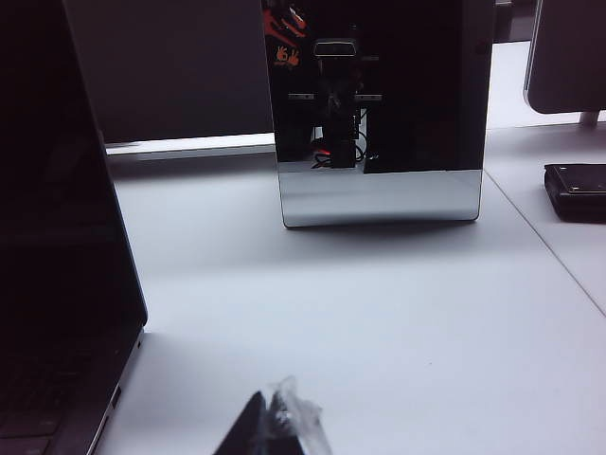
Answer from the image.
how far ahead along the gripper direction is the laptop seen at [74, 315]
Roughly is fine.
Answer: Something like 16 cm.
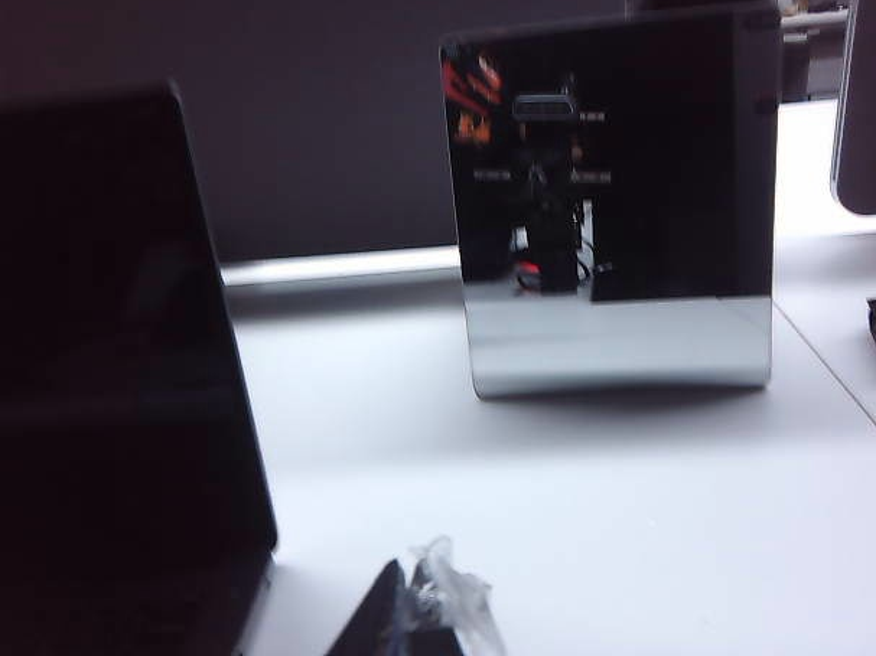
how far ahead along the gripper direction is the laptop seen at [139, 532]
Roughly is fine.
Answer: Something like 15 cm.
